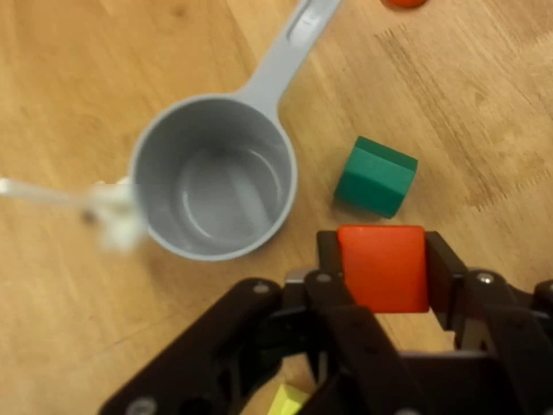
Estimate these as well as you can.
### Which of these two is further from the camera: the red square-faced block @ 383,268, point 264,208? Answer in JSON.
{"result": "point 264,208"}

### the depth at point 549,94 in centimeters? Answer in JSON.
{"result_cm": 26.9}

### Does point 121,53 lie beyond 40 centimetres of the camera? Answer in JSON.
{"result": false}

